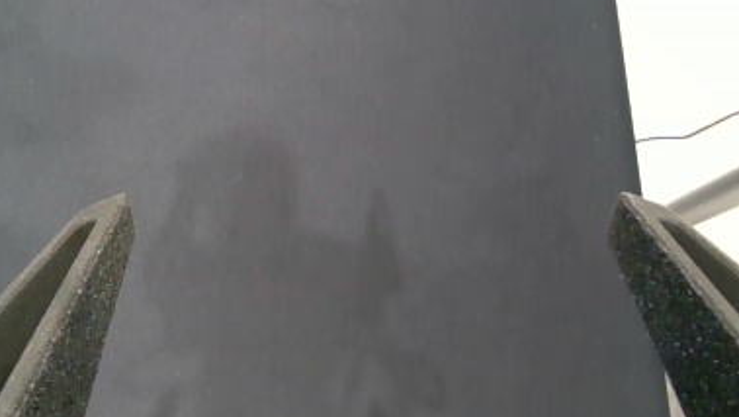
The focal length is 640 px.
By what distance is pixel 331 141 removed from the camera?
360 mm

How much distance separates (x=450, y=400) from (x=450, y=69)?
197mm

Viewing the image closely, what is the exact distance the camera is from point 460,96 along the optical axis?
39.3cm

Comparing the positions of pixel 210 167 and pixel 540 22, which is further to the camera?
pixel 540 22

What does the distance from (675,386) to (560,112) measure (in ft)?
1.055

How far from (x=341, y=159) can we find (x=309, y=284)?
0.244 ft

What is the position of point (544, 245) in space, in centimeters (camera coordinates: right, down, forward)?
(10.0, 2.2, 37.4)

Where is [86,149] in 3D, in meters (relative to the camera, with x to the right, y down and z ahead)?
(-0.147, -0.031, 0.320)

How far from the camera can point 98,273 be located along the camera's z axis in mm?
102

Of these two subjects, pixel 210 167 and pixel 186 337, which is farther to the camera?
pixel 210 167

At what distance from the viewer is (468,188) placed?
37.4 centimetres

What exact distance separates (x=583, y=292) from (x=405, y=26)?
190mm

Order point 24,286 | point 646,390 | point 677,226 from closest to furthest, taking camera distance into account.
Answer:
point 24,286
point 677,226
point 646,390

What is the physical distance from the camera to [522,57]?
0.416 m

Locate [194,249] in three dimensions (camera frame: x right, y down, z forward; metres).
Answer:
(-0.090, 0.021, 0.317)

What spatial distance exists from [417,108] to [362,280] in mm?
112

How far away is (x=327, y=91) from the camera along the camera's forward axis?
37.0cm

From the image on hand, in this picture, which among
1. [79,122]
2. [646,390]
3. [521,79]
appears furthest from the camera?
[521,79]

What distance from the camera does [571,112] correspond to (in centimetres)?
41.1

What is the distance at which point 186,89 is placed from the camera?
34.7 cm

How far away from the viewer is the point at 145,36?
35.0 centimetres

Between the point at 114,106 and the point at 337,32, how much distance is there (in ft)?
0.452

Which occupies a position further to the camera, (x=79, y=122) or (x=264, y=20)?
(x=264, y=20)
